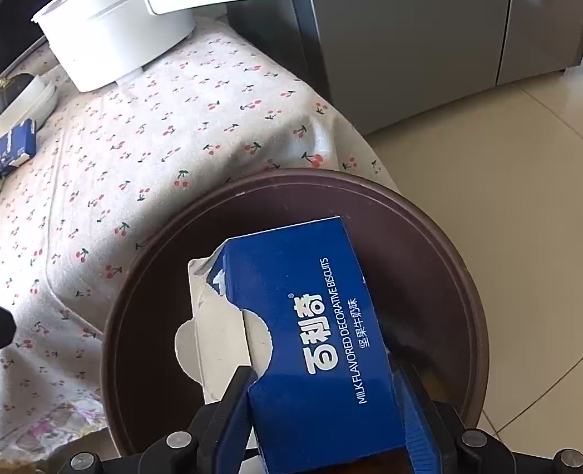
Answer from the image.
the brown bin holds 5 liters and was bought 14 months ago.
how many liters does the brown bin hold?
the brown bin holds 5 liters.
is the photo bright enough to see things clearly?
yes, it's well lit
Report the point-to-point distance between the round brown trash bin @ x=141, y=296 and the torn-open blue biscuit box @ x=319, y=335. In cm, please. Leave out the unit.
18.9
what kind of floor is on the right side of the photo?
beige tile floor
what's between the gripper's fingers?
a blue biscuit box
